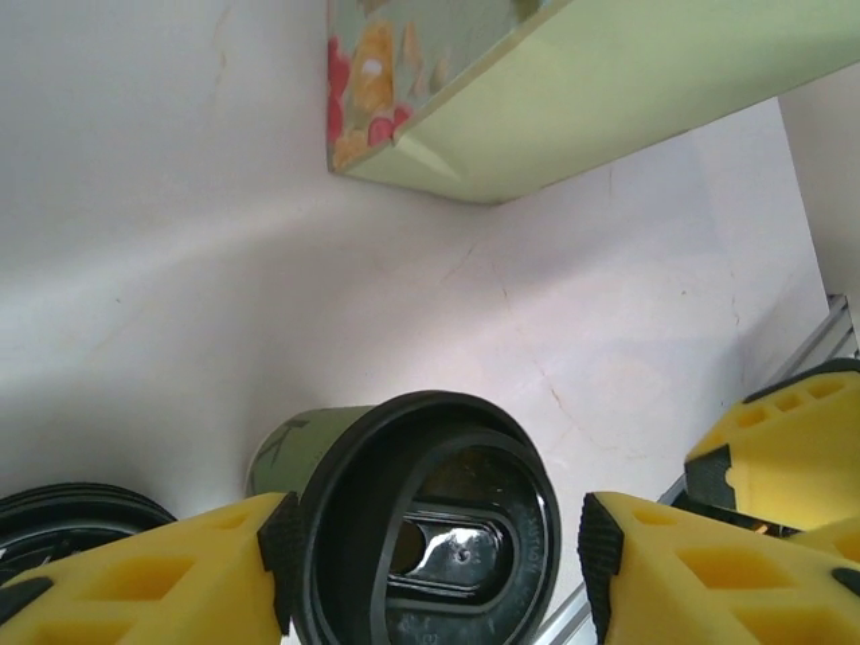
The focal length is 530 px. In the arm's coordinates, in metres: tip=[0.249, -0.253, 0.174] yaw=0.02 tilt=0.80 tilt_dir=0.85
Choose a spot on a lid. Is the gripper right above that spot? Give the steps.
Lid: at (427, 531)
Spot straight below the gripper: (328, 478)
Gap right in the image ≈ 0.024 m
Gap up in the image ≈ -0.014 m
Image right, in the arm's axes = (cos(yaw), sin(yaw)) = (cos(0.02), sin(0.02)) = (1.000, 0.020)
Image up, in the arm's axes = (-sin(yaw), cos(yaw)) = (-0.020, 1.000)
Move = gap right * image right + gap up * image up = 0.024 * (1.000, 0.020) + (-0.014) * (-0.020, 1.000) = (0.024, -0.014) m
Target = tip + move = (0.249, -0.253) + (0.024, -0.014) = (0.273, -0.267) m
Length of the move = sqrt(0.024^2 + (-0.014)^2) = 0.028 m
Lined up (within 0.02 m)? 0.028 >= 0.02, so no
